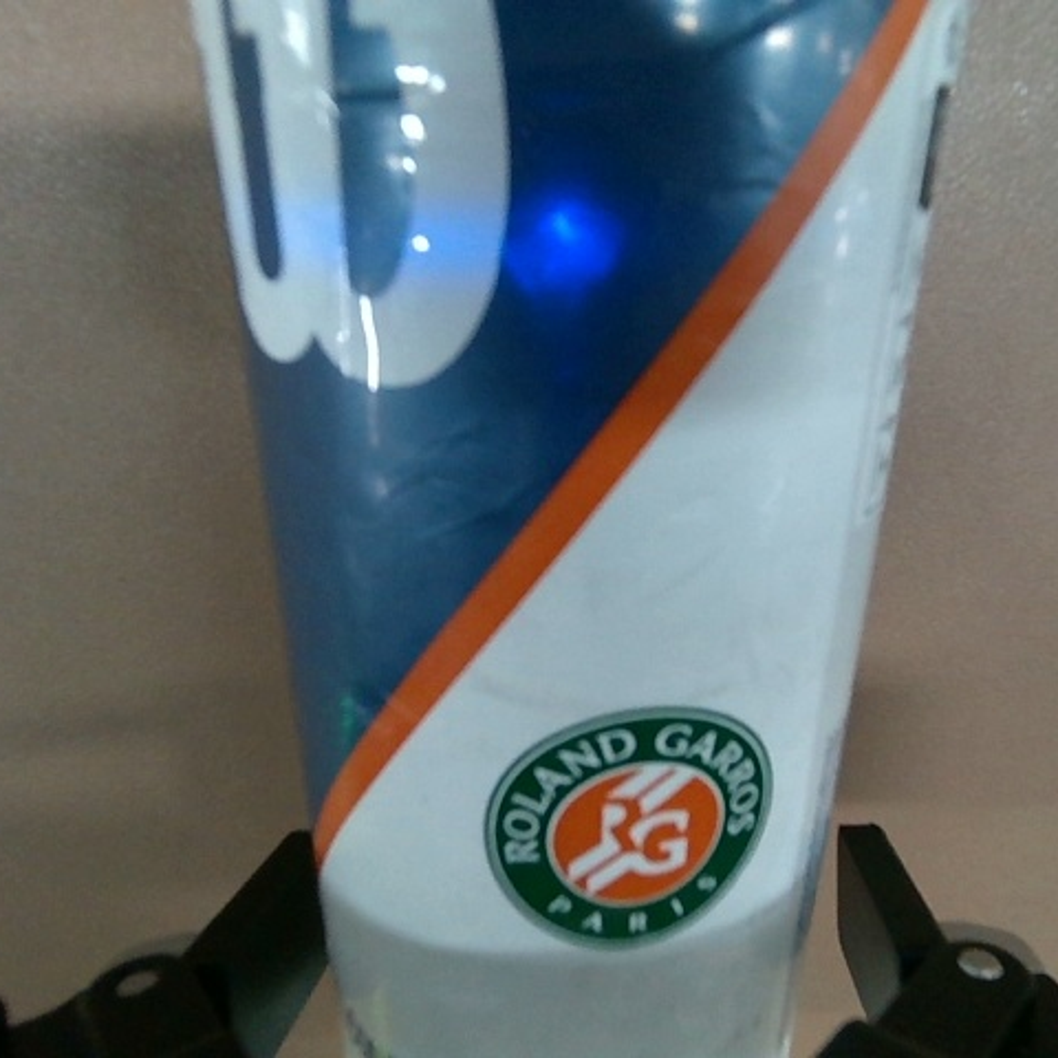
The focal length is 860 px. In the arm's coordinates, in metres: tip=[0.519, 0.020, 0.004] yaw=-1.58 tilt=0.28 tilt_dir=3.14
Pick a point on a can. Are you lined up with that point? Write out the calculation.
Can: pixel (578, 263)
Going straight down, the gripper lands at: (590, 808)
Error right in the image ≈ 0.006 m
Error up in the image ≈ 0.112 m
Image right, in the arm's axes = (cos(yaw), sin(yaw)) = (cos(-1.58), sin(-1.58)) = (-0.009, -1.000)
Image up, in the arm's axes = (-sin(yaw), cos(yaw)) = (1.000, -0.009)
Move = error right × image right + error up × image up = 0.006 × (-0.009, -1.000) + 0.112 × (1.000, -0.009) = (0.112, -0.007) m
Goal = tip + move = (0.519, 0.020) + (0.112, -0.007) = (0.631, 0.013) m
Length of the move = √(0.112² + (-0.007)²) = 0.112 m
Lined up (within 0.02 m)? 0.112 ≥ 0.02, so no
